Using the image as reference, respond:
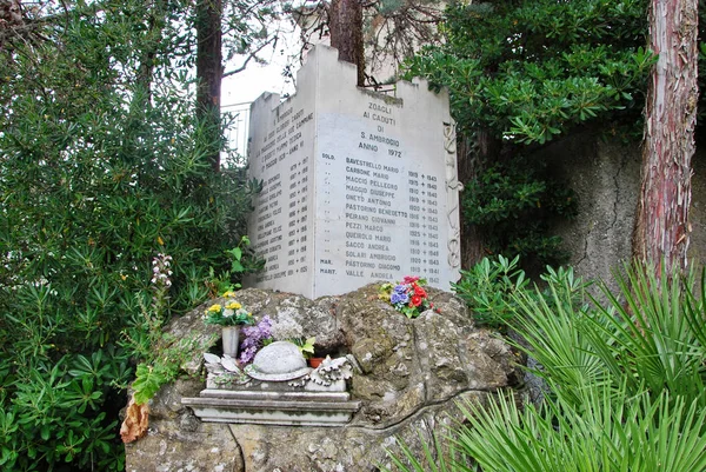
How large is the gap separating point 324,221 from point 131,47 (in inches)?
107

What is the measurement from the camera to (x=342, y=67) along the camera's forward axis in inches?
237

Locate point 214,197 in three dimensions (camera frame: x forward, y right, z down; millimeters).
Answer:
(6316, -1394, -391)

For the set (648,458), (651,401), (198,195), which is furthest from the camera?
(198,195)

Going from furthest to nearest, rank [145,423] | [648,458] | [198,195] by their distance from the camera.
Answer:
1. [198,195]
2. [145,423]
3. [648,458]

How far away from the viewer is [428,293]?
532cm

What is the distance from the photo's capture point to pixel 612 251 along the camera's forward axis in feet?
23.8

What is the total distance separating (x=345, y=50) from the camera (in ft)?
25.5

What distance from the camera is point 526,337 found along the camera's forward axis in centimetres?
384

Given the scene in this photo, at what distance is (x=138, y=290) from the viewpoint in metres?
5.52

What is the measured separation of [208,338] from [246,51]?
5.06 metres

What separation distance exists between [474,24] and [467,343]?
468cm

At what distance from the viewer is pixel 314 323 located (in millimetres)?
4910

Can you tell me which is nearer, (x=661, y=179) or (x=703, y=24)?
(x=661, y=179)

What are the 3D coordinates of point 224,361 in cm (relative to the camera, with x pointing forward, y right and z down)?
(443, -91, 89)

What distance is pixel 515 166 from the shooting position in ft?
25.0

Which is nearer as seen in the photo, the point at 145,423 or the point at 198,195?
the point at 145,423

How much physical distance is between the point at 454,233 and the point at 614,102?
96.1 inches

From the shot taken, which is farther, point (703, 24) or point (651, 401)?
point (703, 24)

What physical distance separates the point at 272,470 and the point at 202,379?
859mm

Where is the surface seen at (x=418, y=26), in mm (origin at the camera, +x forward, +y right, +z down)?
(9695, 1010, -3241)

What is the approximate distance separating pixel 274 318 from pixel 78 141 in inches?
101

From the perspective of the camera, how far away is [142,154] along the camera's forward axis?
19.1ft
